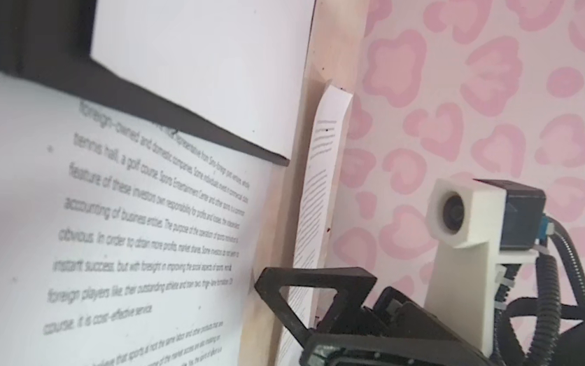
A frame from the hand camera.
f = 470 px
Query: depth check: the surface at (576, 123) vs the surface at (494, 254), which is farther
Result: Of the surface at (576, 123) and the surface at (494, 254), the one sitting further away is the surface at (576, 123).
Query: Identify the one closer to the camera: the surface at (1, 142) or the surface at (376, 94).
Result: Looking at the surface at (1, 142) and the surface at (376, 94), what sits nearer the lens is the surface at (1, 142).
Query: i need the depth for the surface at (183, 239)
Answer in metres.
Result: The distance from the camera to the surface at (183, 239) comes out to 0.156 m.
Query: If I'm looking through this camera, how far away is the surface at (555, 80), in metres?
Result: The surface at (555, 80) lies at roughly 0.644 m from the camera.
